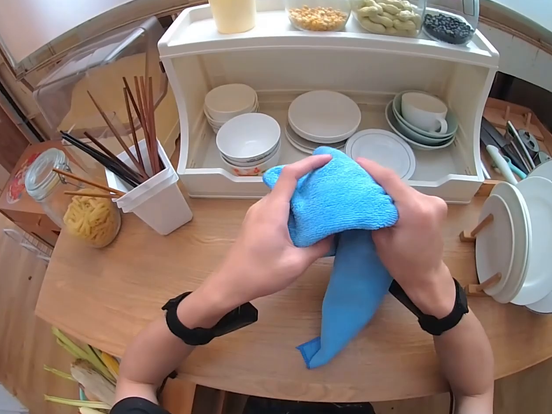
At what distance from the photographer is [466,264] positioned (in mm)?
392

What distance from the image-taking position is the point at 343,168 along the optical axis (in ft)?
0.766

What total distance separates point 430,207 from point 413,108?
1.236ft

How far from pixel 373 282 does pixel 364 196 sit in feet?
0.419

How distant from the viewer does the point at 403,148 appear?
18.60 inches

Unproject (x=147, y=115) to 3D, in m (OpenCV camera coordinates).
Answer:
(-0.196, -0.141, 0.362)

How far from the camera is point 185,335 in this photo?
0.253 metres

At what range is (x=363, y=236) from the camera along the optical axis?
0.271 m

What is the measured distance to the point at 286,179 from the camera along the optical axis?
232 mm

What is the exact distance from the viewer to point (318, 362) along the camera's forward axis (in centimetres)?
31.8

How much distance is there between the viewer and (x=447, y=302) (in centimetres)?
21.7

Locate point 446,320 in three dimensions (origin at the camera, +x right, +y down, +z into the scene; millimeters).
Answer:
(181, 118, 222)

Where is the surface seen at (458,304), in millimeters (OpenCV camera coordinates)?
(187, 98, 215)

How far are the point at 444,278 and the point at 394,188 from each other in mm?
109

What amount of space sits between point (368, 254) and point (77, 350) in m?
0.740

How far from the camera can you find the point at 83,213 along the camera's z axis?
40.5 centimetres
